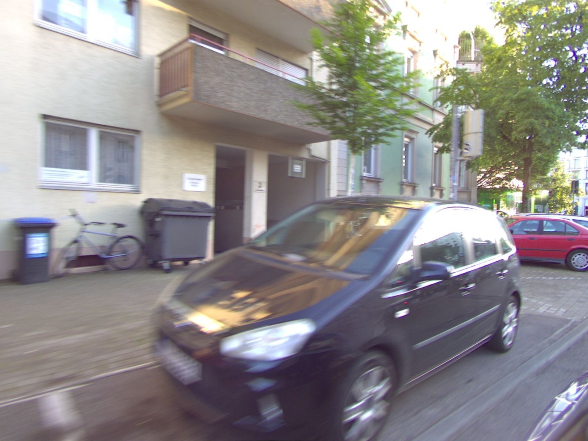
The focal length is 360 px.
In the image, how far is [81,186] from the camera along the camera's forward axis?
22.6 feet

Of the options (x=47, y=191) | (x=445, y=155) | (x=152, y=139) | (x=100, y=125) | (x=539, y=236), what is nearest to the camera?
(x=47, y=191)

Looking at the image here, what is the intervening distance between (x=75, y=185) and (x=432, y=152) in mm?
16616

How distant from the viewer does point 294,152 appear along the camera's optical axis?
1121 cm

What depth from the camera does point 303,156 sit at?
1180 cm

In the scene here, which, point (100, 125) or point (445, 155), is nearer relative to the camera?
point (100, 125)

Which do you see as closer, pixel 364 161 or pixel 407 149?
pixel 364 161

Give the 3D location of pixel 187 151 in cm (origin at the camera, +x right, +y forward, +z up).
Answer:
(-252, 850, 156)

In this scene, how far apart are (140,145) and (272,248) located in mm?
5828

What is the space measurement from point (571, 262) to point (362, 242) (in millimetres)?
9139

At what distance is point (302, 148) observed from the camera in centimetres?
1145

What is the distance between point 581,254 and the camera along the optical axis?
10323 mm

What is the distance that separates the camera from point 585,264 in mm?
10320

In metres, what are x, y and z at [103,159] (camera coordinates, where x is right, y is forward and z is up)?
(-3.99, 7.44, 1.23)

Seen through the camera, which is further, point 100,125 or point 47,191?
point 100,125

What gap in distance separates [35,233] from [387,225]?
564cm

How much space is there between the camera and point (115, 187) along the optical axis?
7.39 m

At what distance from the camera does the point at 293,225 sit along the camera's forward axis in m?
3.63

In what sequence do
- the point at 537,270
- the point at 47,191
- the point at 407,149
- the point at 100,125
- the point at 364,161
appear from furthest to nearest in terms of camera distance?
the point at 407,149 → the point at 364,161 → the point at 537,270 → the point at 100,125 → the point at 47,191

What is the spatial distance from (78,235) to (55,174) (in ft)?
3.91

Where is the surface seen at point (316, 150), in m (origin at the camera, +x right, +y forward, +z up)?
(0.72, 11.94, 2.21)

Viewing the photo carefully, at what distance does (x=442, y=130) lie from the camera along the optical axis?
44.5 feet

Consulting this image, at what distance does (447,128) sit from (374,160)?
2917 mm
